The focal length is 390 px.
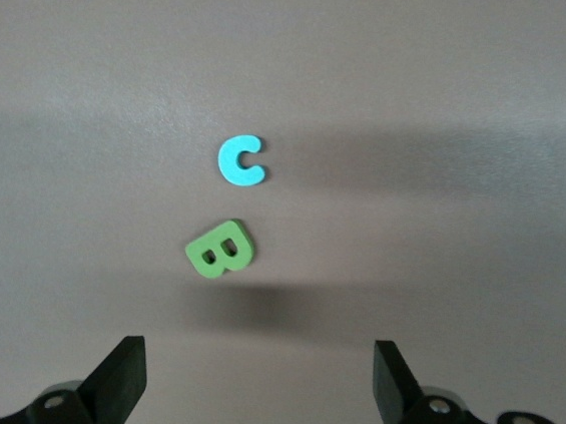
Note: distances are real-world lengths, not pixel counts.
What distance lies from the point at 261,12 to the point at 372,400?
0.695 feet

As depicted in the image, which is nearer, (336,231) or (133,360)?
(133,360)

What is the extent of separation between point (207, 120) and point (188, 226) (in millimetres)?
55

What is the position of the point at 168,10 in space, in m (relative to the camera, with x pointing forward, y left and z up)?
(0.187, 0.055, 0.098)

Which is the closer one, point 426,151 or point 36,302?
point 426,151

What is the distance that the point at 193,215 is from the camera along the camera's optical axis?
20.4cm

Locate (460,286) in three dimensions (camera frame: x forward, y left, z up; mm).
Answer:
(202, -93, -39)

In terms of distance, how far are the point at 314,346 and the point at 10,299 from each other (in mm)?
173

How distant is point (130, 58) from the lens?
0.192 meters

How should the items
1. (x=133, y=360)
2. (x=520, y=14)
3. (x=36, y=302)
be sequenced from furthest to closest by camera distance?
1. (x=36, y=302)
2. (x=520, y=14)
3. (x=133, y=360)

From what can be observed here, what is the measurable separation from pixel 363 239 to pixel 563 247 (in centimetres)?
10.1

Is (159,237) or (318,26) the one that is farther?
(159,237)

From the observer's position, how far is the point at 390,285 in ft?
0.669

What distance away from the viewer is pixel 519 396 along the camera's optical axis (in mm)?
210

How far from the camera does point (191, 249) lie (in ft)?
0.660

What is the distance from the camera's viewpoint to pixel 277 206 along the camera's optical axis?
20.0 cm

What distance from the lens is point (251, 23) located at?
0.186 metres

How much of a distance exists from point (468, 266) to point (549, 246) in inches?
1.63

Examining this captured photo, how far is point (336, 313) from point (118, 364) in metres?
0.116

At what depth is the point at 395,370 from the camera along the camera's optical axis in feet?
0.413

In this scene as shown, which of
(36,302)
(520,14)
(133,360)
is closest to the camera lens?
(133,360)

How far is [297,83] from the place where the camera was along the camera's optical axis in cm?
18.9

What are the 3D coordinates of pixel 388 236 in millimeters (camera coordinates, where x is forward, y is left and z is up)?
(199, -54, -12)
